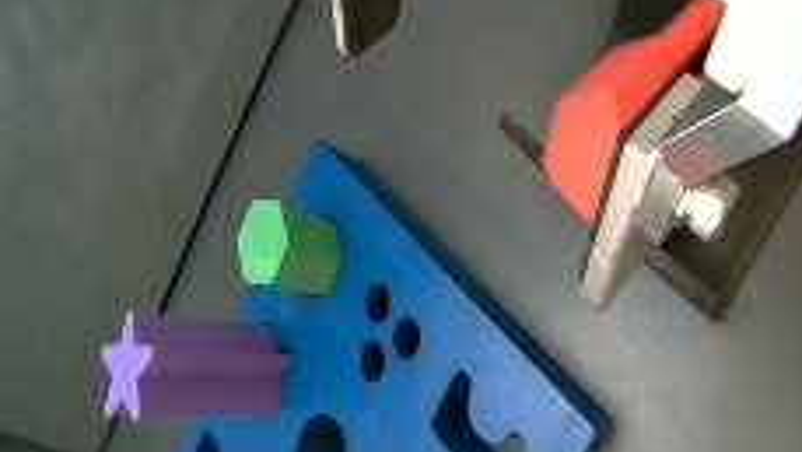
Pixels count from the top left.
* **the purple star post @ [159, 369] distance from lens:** 29 centimeters
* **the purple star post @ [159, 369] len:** 10 centimeters
